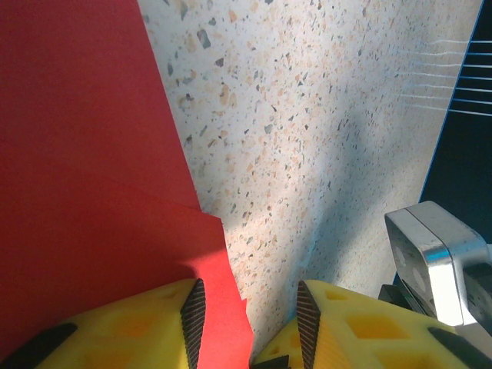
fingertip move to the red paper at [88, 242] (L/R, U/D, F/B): 35mm to the left / 32mm up / 16mm back
